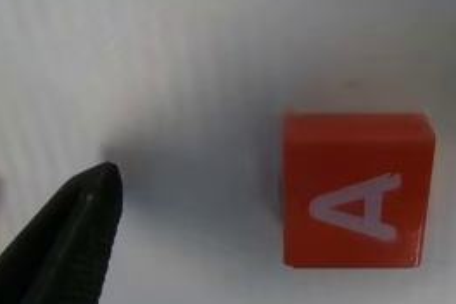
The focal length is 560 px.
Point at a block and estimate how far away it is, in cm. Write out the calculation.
Pixel: (356, 190)
Edges: (358, 114), (358, 266)
Span in the image = 266 − 114 = 152 px
Real span ≈ 3.1 cm
Distance from the camera = focal length × real span ÷ span in the image = 560 × 3.1 ÷ 152 = 11.4 cm
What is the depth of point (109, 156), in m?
0.123
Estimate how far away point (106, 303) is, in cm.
14.3
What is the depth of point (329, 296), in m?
0.140
